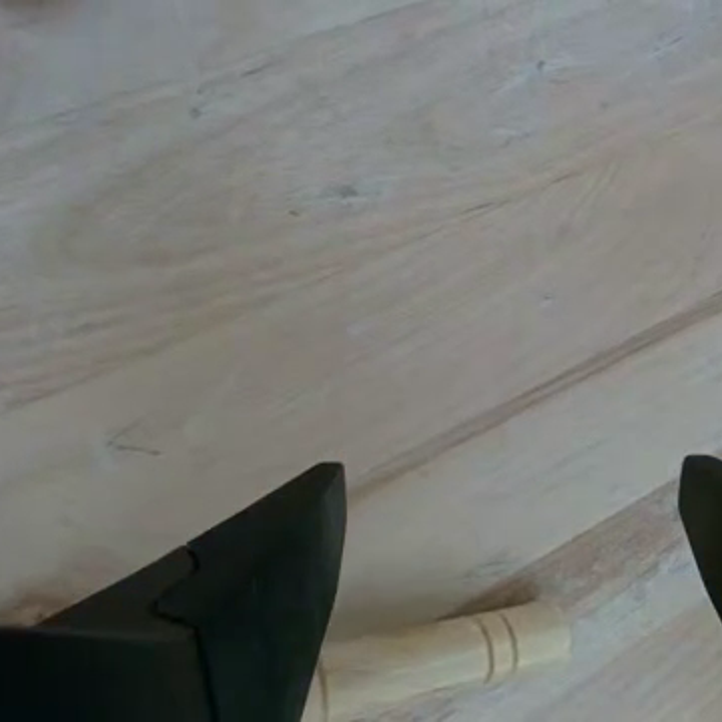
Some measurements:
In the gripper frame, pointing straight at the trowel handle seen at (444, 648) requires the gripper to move down.
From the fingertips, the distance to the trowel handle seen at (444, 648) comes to 6.9 cm.
